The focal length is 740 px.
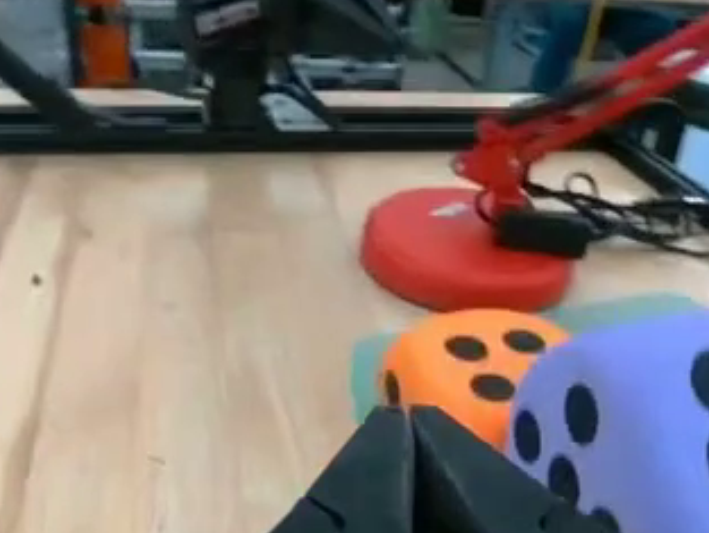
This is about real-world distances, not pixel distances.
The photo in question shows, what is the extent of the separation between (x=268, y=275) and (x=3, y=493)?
0.721 feet

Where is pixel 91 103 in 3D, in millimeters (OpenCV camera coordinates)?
(-250, -154, 702)

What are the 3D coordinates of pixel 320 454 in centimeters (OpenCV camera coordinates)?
(-1.6, 8.9, 34.4)

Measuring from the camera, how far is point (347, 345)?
0.422 metres

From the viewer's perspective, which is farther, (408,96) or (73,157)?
(408,96)

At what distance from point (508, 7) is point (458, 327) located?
2232mm

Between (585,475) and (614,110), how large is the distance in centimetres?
31.4

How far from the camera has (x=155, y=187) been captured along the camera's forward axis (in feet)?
1.915

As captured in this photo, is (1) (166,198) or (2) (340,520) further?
(1) (166,198)

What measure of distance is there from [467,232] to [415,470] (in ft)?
1.391

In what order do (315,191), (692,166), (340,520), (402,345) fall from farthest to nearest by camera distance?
(692,166), (315,191), (402,345), (340,520)

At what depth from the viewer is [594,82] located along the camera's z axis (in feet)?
1.476

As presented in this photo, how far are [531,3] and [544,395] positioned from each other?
2.277 metres

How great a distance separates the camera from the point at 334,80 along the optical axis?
2103mm

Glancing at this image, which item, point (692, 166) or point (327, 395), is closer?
point (327, 395)

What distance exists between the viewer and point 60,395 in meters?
0.366

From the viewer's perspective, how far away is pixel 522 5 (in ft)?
7.561

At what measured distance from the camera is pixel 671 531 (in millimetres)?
169

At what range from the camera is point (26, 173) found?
23.24 inches

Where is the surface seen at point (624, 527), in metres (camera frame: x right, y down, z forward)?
(0.067, 0.065, 0.180)

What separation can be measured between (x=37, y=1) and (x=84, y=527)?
2.462 metres

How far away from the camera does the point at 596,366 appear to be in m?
0.195

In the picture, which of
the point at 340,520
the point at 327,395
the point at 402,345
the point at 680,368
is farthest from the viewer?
the point at 327,395
